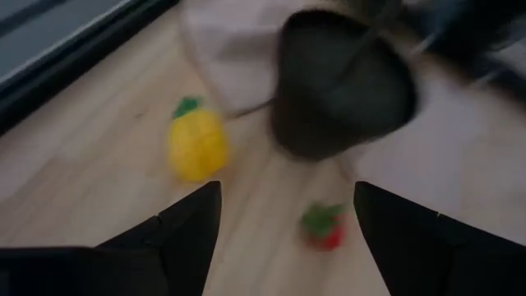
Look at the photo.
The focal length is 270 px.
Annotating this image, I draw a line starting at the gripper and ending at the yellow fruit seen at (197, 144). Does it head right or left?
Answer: left
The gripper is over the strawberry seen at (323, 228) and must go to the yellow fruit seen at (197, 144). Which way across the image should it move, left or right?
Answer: left
